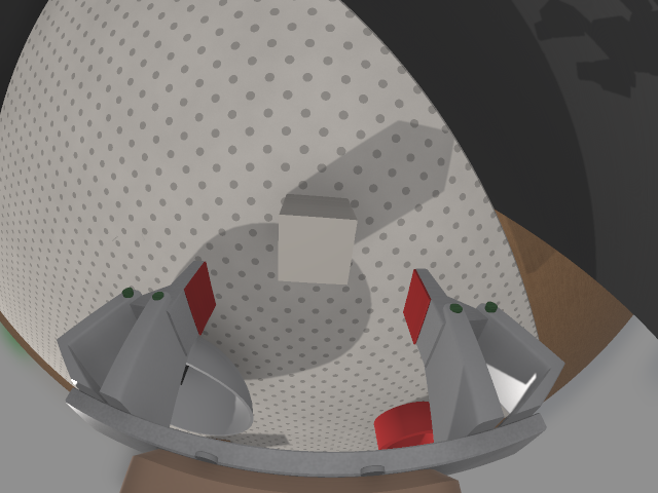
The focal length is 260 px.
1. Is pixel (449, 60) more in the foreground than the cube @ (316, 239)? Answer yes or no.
No
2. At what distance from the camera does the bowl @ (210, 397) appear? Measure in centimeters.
24.7cm
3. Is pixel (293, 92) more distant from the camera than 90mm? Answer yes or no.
Yes
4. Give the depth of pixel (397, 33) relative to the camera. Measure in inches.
20.7in
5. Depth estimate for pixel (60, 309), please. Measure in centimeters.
21.0cm
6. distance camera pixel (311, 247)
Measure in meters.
0.143m
